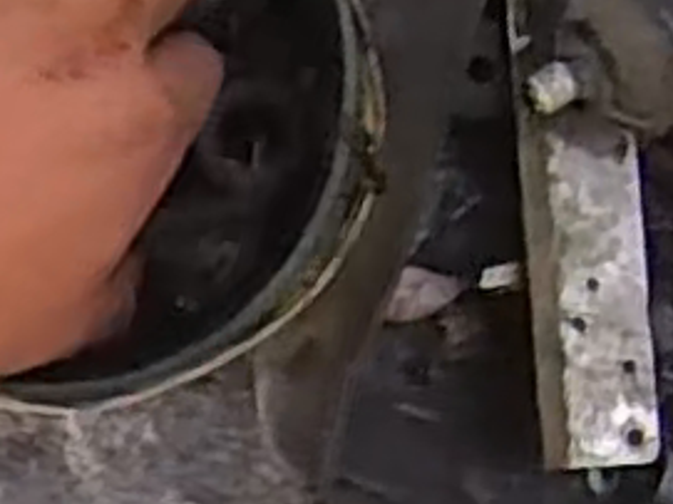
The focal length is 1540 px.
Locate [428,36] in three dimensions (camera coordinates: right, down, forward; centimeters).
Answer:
(3.2, -7.4, 53.5)

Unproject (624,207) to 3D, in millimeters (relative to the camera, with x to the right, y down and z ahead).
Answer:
(111, -17, 594)

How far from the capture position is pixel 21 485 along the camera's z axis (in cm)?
60.9

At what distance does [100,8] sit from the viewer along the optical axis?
37.8cm

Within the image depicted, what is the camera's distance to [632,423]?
583mm

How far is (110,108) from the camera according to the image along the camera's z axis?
36.7 cm

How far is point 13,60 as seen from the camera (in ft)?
1.191

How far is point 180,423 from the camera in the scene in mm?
615

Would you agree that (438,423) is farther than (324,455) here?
Yes

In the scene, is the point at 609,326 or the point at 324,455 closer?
the point at 324,455

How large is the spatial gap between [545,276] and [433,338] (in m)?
0.057

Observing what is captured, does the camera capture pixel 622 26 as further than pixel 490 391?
No

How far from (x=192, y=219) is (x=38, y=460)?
0.187 m

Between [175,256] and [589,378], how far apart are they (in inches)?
7.59

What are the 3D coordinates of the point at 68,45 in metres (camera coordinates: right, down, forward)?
(-0.063, -0.048, 0.368)

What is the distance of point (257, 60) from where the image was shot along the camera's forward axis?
0.461m

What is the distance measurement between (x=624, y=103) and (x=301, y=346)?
0.467ft

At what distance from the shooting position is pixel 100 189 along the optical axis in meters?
0.370

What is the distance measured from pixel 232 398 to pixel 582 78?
189 millimetres

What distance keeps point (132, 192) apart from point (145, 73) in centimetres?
2.9

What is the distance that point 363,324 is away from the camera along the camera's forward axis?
1.735 ft
